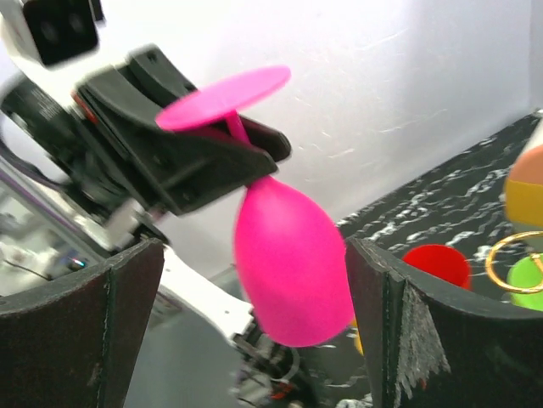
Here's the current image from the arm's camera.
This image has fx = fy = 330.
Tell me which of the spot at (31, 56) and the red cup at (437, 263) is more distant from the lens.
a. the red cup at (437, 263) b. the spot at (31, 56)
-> a.
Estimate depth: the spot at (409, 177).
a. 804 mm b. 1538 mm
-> a.
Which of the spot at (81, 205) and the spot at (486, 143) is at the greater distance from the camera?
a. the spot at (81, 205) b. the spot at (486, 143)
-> b.
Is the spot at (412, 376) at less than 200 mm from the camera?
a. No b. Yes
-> b.
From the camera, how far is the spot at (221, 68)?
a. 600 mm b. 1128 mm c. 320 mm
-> a.
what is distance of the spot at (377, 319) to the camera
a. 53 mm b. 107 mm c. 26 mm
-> b.
